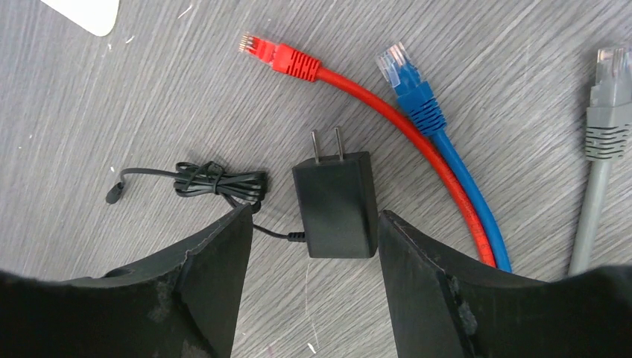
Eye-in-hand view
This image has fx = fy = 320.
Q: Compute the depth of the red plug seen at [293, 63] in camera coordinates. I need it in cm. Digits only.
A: 16
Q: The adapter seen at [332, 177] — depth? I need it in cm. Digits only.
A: 15
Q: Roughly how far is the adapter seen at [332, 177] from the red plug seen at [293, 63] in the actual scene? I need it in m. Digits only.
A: 0.06
